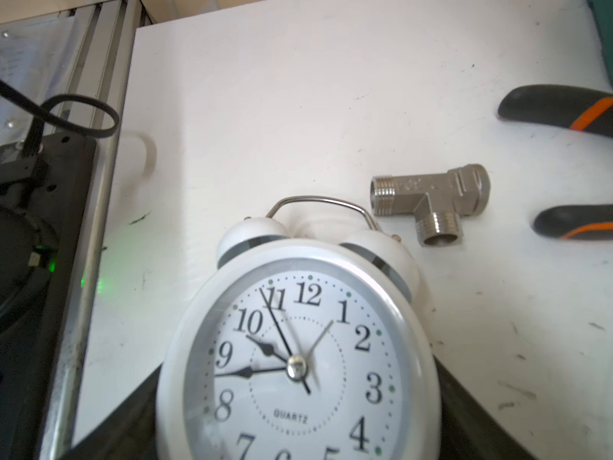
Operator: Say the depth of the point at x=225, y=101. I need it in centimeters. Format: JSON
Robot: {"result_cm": 19.7}
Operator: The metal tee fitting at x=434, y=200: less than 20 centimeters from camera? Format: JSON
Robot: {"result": true}
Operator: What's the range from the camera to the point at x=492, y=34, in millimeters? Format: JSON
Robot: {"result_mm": 216}
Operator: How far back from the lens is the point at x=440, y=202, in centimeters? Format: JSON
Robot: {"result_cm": 13.2}
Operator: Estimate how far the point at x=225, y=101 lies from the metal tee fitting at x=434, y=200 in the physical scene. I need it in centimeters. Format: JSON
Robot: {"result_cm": 16.3}
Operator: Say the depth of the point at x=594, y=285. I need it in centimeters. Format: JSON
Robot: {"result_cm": 12.6}
